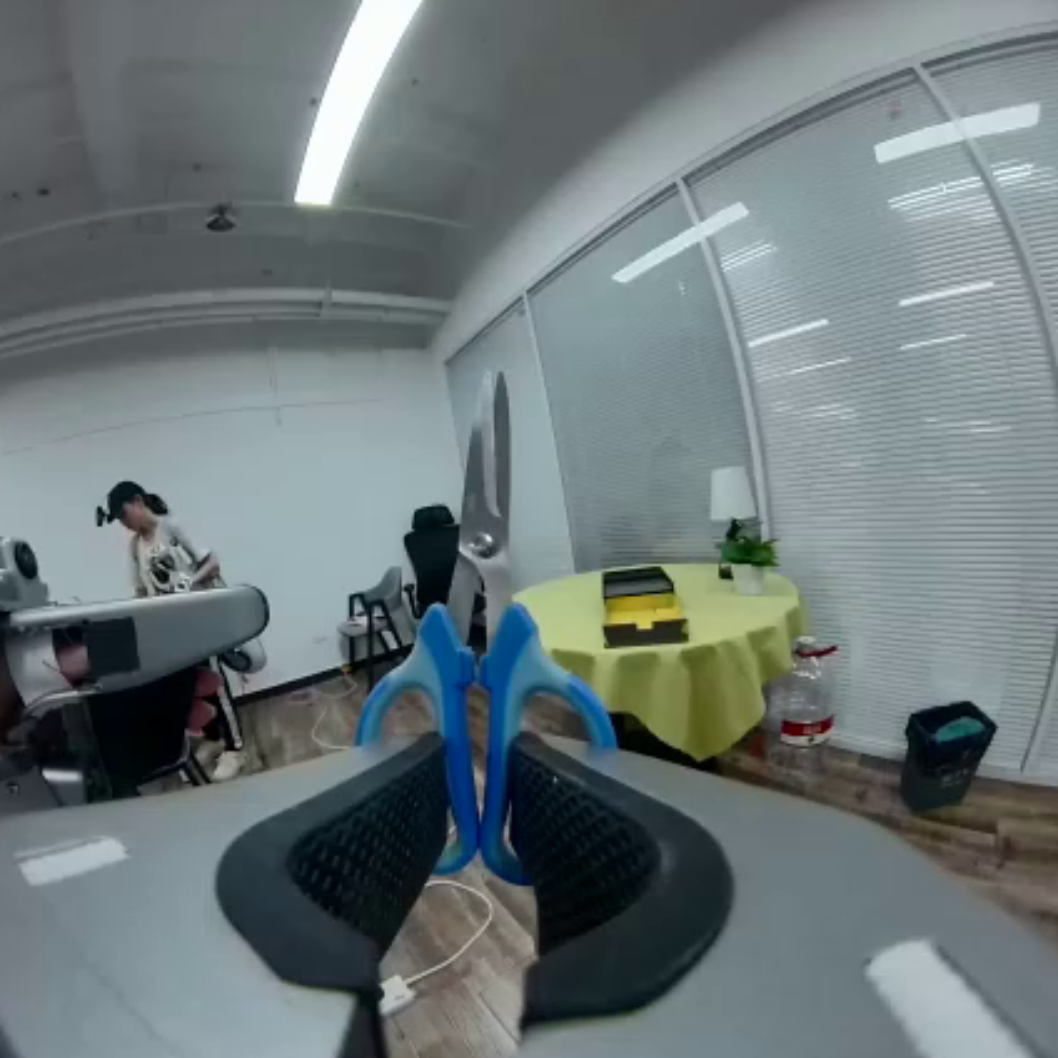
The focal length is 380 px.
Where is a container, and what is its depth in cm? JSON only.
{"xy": [642, 605], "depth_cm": 102.1}
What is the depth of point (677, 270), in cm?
133.0
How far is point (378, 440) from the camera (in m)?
2.96
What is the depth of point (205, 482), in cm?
235.1
